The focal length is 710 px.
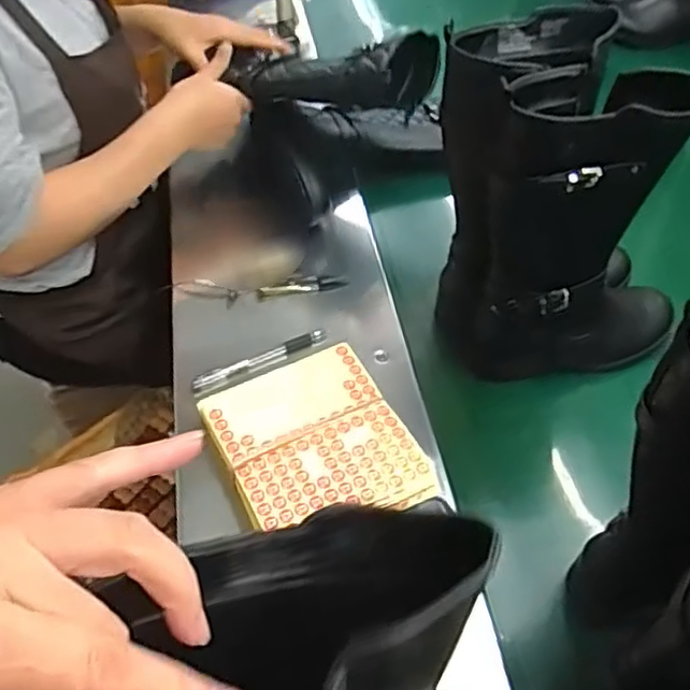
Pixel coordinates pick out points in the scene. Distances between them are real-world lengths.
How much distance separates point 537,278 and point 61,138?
1.735 ft

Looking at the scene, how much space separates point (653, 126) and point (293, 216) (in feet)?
1.78

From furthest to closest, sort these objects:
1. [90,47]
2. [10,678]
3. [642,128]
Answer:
[90,47]
[642,128]
[10,678]

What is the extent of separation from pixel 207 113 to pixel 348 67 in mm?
170

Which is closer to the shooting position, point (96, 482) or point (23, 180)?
point (96, 482)

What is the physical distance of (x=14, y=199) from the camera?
715mm

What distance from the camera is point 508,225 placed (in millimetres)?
600

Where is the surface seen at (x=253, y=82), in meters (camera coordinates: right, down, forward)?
(-0.111, -0.318, 0.862)

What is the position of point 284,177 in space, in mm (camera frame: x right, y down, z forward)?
(-84, -231, 983)

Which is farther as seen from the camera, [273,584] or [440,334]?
[440,334]

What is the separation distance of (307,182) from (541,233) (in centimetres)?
31.9

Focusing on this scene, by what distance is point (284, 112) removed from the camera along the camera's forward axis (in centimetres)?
94.3

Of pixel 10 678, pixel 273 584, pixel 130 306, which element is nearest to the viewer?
pixel 10 678

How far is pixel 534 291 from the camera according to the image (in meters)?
0.66

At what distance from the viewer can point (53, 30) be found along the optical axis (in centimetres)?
75.2

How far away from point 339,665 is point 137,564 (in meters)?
0.08

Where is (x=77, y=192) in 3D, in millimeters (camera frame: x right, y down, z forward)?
(-291, -166, 778)

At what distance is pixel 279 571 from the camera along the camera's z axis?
0.934ft

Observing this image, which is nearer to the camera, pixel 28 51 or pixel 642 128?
pixel 642 128

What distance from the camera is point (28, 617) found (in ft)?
0.62

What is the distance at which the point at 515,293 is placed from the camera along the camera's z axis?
0.66 metres

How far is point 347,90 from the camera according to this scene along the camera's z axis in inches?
31.10

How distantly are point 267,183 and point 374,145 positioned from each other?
0.564ft
